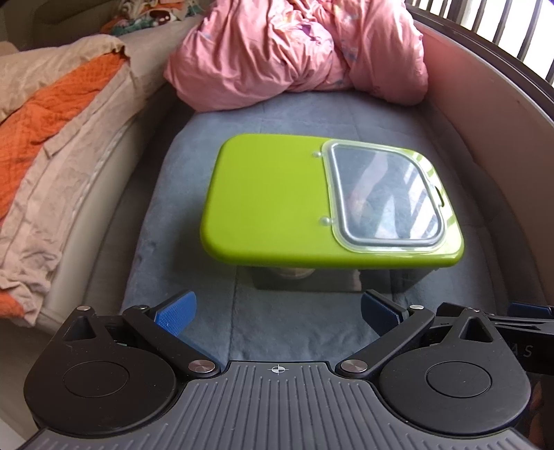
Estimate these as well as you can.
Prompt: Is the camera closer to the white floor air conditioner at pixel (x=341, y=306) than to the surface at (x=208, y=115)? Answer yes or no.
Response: I'd need a view that shows the white floor air conditioner, and this one doesn't.

Prompt: Does this frame include the bunched pink quilt? Answer yes or no.
Response: Yes.

Prompt: Is there a lime-green lid in this image? Answer yes or no.
Response: Yes.

